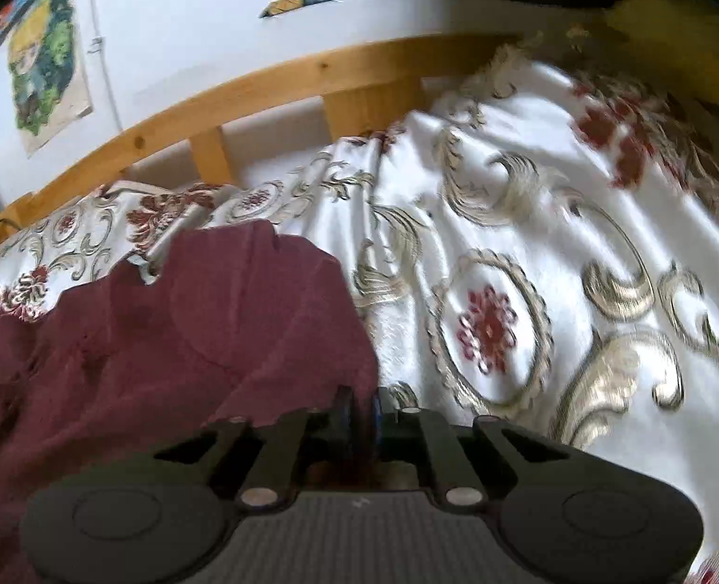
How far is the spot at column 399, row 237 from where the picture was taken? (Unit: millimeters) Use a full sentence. From where the picture was taken, the spot at column 399, row 237 is about 210 mm away.
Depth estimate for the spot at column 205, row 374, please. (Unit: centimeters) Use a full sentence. The spot at column 205, row 374 appears at a camera distance of 18.5 cm.
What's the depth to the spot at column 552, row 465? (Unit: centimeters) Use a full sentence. Along the camera's viewing axis, the spot at column 552, row 465 is 5.8 cm out.
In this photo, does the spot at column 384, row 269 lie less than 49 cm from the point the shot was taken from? Yes
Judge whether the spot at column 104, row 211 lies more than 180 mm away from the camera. Yes
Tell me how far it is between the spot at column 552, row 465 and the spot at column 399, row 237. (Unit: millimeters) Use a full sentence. The real-world distance between the spot at column 552, row 465 and the spot at column 399, row 237 is approximately 168 mm.
